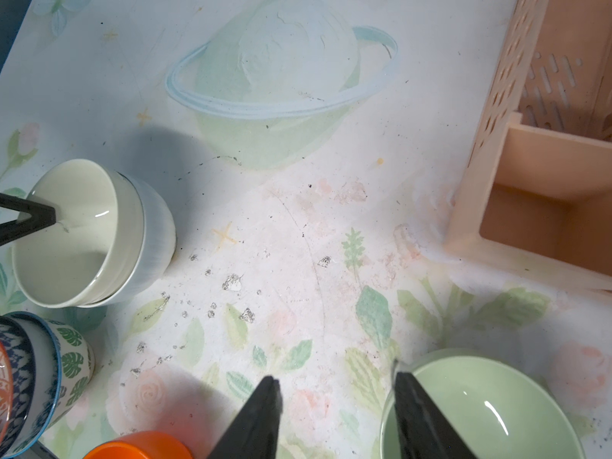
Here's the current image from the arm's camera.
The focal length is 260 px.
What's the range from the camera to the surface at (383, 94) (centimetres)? around 26.2 cm
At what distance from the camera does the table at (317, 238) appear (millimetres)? around 259 mm
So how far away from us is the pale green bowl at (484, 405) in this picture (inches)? around 7.7 in
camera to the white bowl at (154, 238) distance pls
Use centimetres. around 24.7 cm
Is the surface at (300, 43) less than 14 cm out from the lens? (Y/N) N
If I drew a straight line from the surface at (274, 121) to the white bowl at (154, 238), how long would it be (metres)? around 0.163 m
